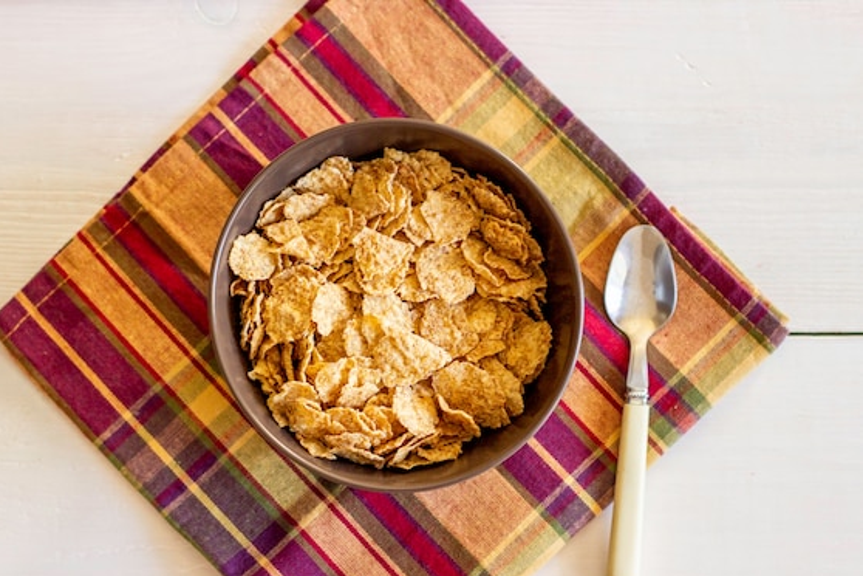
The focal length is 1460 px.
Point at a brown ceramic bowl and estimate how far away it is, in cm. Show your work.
Pixel: (552, 312)
Edge pixels: (271, 163), (537, 429)
Span in the image = sqrt((537 - 271)^2 + (429 - 163)^2) = 376 px
True span: about 15.6 cm
Depth = focal length * true span / span in the image = 1460 * 15.6 / 376 = 60.6 cm
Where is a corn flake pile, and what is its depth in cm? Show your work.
Pixel: (390, 307)
Edge pixels: (285, 189), (498, 428)
Span in the image = sqrt((498 - 285)^2 + (428 - 189)^2) = 320 px
True span: about 13.4 cm
Depth = focal length * true span / span in the image = 1460 * 13.4 / 320 = 61.1 cm
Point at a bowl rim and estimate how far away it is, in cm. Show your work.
Pixel: (232, 350)
Edge pixels: (353, 124), (381, 490)
Span in the image = sqrt((381 - 353)^2 + (490 - 124)^2) = 367 px
True span: about 15.1 cm
Depth = focal length * true span / span in the image = 1460 * 15.1 / 367 = 60.1 cm
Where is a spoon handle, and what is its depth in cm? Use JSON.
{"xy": [628, 496], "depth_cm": 63.9}
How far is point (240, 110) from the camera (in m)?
0.657
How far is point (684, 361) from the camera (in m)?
0.652
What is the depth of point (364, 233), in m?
0.610
